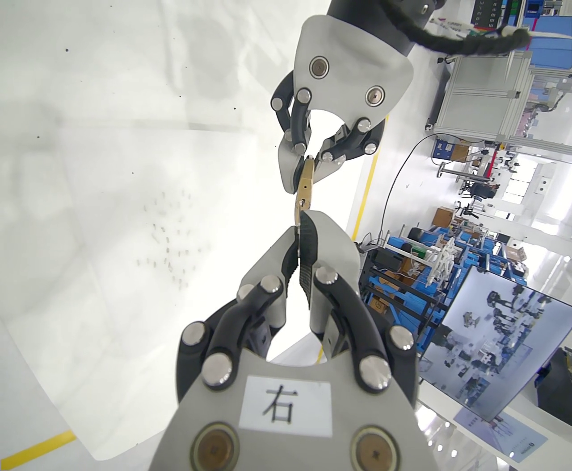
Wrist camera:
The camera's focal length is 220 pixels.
How far does the spot at x=267, y=233 lie from the point of view of this shot, in m?
0.377
Could you check if the spot at x=313, y=46 is closer to the camera than 0.3 metres?
Yes.
In this picture, how far from the camera is the spot at x=521, y=222, in m?
5.495
I'd like the distance from the camera to the spot at x=411, y=134. [m]
2.513
